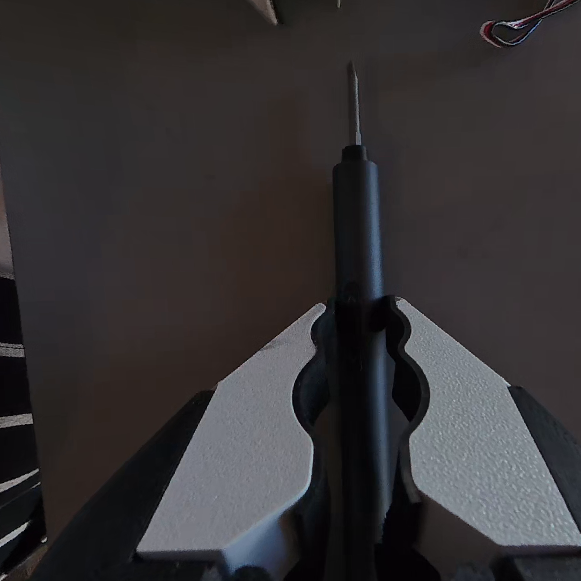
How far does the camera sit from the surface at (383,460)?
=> 0.133 metres.
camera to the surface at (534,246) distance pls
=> 0.150 metres.
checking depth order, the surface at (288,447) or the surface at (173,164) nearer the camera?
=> The surface at (288,447).
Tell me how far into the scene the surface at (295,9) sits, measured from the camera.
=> 0.179 metres.
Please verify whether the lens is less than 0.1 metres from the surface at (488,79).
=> No.
